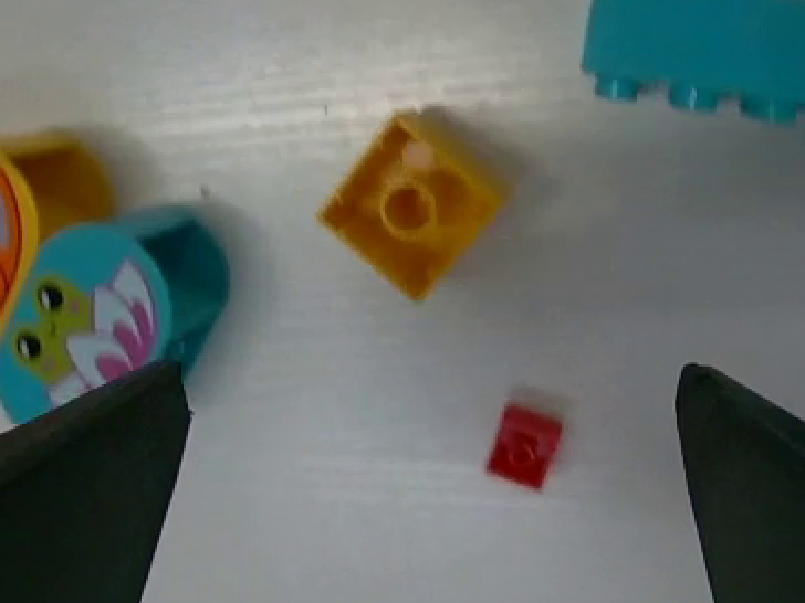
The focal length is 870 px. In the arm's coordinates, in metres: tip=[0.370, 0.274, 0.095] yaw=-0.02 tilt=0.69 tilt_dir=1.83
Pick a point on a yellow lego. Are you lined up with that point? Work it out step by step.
Yellow lego: at (414, 204)
Spot straight below the gripper: (506, 293)
Offset right in the image: about -0.018 m
Offset up in the image: about 0.024 m
Image right, in the arm's axes = (cos(yaw), sin(yaw)) = (cos(-0.02), sin(-0.02)) = (1.000, -0.020)
Image up, in the arm's axes = (-sin(yaw), cos(yaw)) = (0.020, 1.000)
Move = offset right * image right + offset up * image up = -0.018 * (1.000, -0.020) + 0.024 * (0.020, 1.000) = (-0.018, 0.024) m
New position = tip + move = (0.370, 0.274) + (-0.018, 0.024) = (0.352, 0.298) m
Distance to move = sqrt((-0.018)^2 + 0.024^2) = 0.030 m
Lined up (within 0.02 m)? 0.030 >= 0.02, so no
